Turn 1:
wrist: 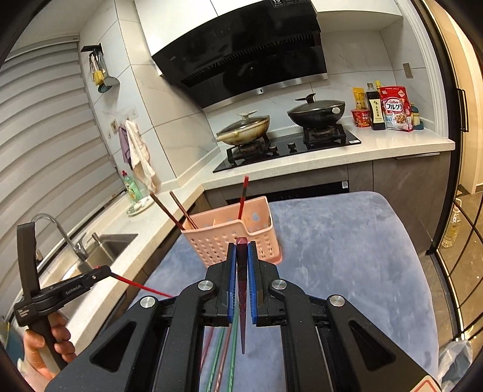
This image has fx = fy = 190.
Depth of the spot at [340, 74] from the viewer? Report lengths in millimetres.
By my estimate, the spot at [340, 74] is 884 mm from the camera.

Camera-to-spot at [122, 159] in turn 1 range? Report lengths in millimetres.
The spot at [122, 159] in turn 1 appears at a camera distance of 984 mm.

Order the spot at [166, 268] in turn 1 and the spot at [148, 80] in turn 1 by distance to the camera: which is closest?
When the spot at [166, 268] in turn 1 and the spot at [148, 80] in turn 1 are compared by distance to the camera, the closer is the spot at [166, 268] in turn 1.

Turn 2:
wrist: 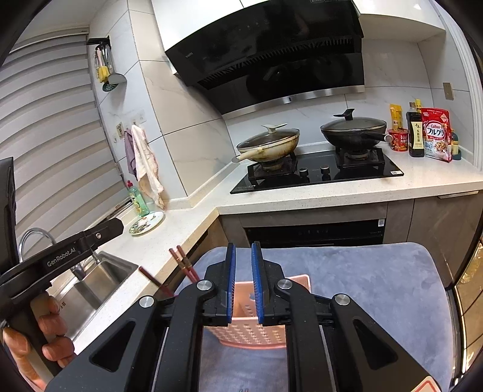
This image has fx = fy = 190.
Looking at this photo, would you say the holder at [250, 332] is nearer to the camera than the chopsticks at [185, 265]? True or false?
true

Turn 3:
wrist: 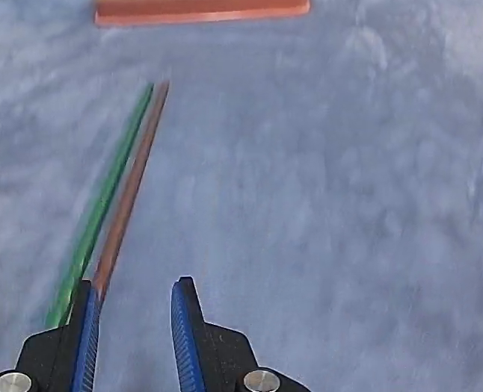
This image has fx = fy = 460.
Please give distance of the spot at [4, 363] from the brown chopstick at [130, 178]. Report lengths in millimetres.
The segment joining the spot at [4, 363] and the brown chopstick at [130, 178] has a length of 119 mm.

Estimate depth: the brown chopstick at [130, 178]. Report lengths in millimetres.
By my estimate, the brown chopstick at [130, 178] is 247 mm from the camera.

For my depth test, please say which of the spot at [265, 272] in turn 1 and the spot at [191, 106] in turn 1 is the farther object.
When the spot at [265, 272] in turn 1 and the spot at [191, 106] in turn 1 are compared by camera distance, the farther is the spot at [191, 106] in turn 1.

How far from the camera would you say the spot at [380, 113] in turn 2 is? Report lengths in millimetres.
Seen from the camera, the spot at [380, 113] in turn 2 lies at a depth of 781 mm.

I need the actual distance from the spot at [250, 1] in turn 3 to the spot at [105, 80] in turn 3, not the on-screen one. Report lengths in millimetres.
The 3D distance between the spot at [250, 1] in turn 3 and the spot at [105, 80] in turn 3 comes to 138 mm.

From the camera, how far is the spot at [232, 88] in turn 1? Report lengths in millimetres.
The camera sees the spot at [232, 88] in turn 1 at a depth of 1046 mm.

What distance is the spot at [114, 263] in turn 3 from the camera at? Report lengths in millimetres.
The camera depth at the spot at [114, 263] in turn 3 is 211 mm.

